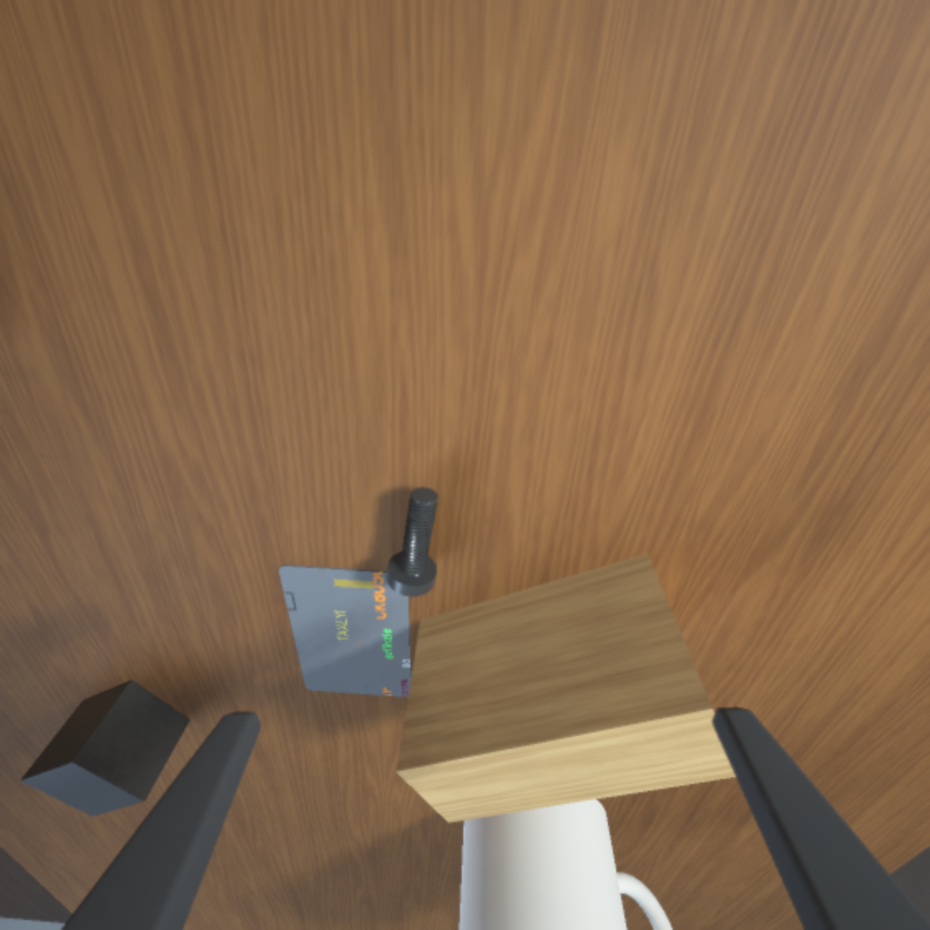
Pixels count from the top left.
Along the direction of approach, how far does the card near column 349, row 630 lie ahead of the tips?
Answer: It's 8.6 cm.
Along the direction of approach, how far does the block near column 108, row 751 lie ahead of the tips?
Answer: It's 6.2 cm.
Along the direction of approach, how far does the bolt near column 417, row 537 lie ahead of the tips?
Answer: It's 7.0 cm.
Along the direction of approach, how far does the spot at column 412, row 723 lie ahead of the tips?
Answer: It's 3.8 cm.
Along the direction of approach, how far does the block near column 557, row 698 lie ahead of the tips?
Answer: It's 3.3 cm.
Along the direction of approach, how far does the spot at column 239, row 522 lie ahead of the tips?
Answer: It's 8.7 cm.
